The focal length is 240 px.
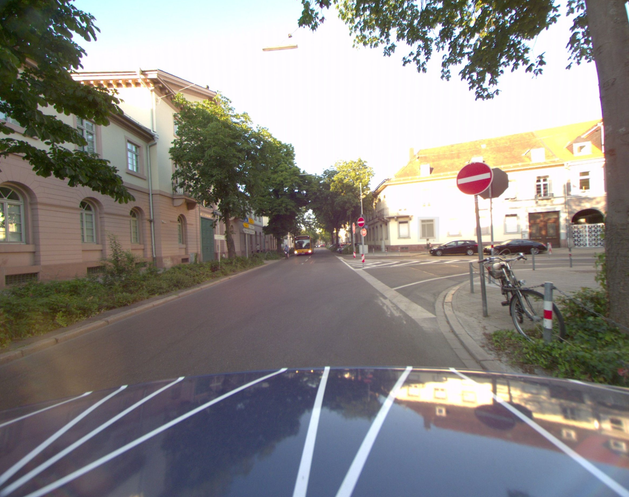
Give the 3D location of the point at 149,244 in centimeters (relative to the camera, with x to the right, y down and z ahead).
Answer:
(-1121, -28, 1729)

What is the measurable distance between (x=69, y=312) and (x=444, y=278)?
11517 millimetres

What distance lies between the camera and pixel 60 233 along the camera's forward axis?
11680mm

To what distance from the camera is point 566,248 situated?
2174 centimetres

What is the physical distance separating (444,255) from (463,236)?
180 inches

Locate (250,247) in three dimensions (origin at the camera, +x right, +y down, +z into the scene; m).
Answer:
(-10.26, -0.17, 40.39)

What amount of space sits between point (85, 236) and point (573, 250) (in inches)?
1392

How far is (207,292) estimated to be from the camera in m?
9.87

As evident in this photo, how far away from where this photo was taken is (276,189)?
3014 centimetres

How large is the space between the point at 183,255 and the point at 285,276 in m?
12.1

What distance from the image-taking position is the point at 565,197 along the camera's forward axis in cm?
2206

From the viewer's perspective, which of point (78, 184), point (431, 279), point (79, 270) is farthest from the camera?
point (79, 270)

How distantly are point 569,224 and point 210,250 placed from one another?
118 ft

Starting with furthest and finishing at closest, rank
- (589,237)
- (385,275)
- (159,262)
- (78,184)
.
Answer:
(589,237)
(159,262)
(385,275)
(78,184)

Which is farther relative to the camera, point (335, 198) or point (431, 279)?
point (335, 198)

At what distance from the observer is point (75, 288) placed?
765 centimetres

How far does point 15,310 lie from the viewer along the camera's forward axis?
16.0ft

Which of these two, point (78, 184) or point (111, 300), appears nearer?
point (78, 184)

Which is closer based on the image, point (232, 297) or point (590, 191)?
point (232, 297)

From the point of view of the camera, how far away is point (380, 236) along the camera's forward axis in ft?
114

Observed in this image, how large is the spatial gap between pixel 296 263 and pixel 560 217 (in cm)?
2615

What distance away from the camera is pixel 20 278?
1015 cm

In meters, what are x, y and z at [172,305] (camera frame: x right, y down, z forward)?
(-4.49, 1.80, 8.01)
